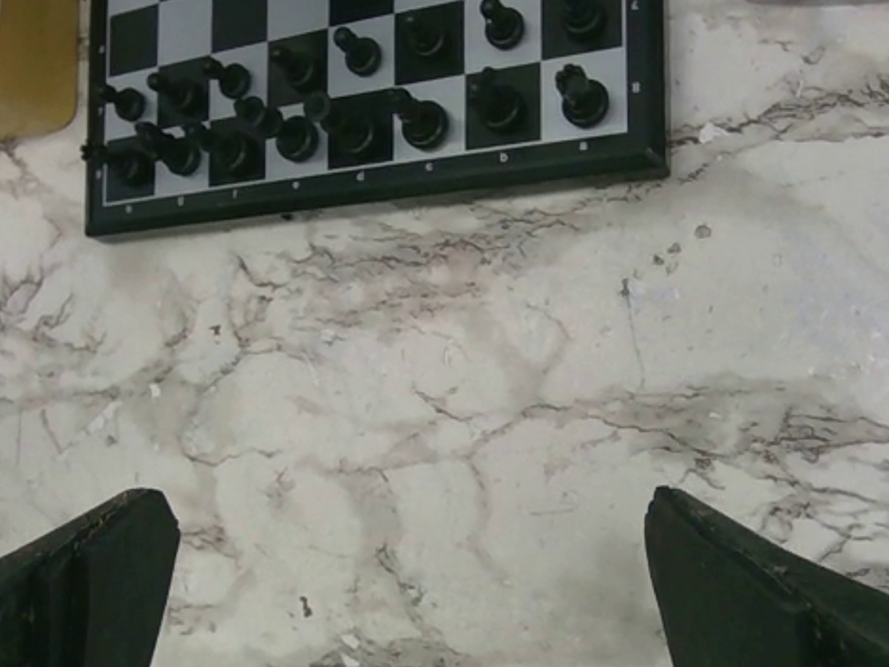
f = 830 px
jaw tip to the board @ (x=209, y=8) distance - 33 cm
